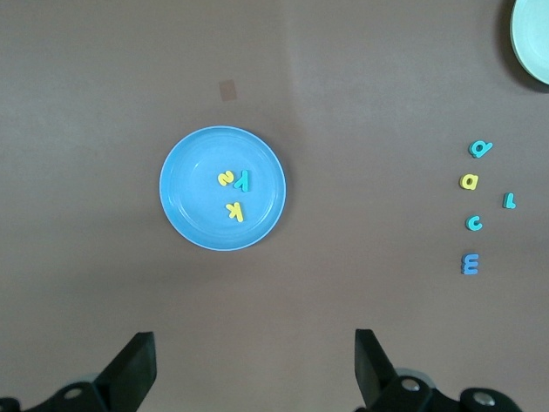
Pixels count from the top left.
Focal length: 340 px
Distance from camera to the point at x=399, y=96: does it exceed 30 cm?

Yes

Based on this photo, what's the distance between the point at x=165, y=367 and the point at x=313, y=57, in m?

0.592

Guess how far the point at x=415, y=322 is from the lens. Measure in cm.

59.9

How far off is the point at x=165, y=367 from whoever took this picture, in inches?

24.1

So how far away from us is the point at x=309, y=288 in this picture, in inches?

23.1

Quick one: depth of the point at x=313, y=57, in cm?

52.0

